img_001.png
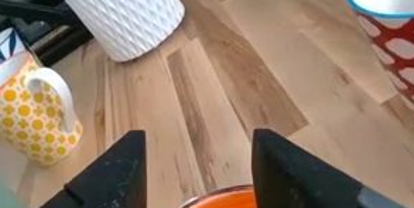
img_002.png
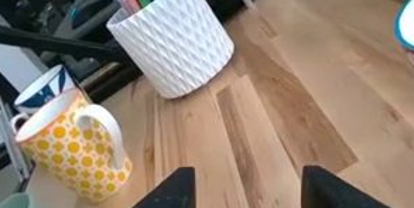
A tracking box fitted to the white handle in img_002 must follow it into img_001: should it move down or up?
up

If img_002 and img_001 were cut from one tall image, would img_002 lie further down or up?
up

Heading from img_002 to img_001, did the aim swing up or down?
down

